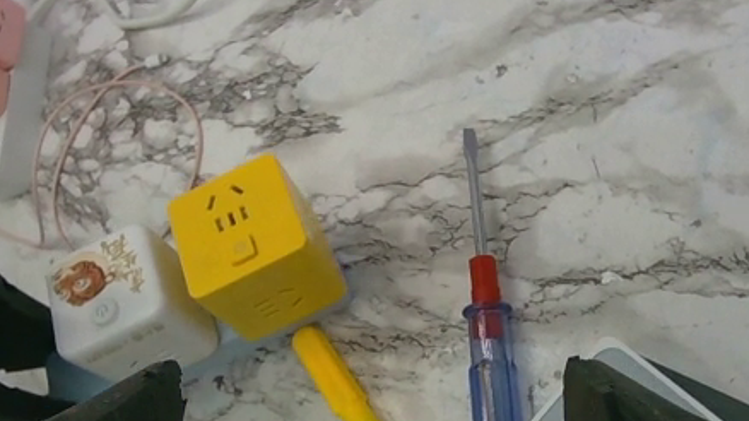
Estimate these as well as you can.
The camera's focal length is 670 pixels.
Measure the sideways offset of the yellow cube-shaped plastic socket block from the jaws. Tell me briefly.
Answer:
56 mm left, more or less.
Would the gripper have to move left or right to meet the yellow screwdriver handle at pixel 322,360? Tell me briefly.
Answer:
I'd say left.
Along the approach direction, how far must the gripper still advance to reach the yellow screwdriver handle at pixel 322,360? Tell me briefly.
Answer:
Looks like 119 mm.
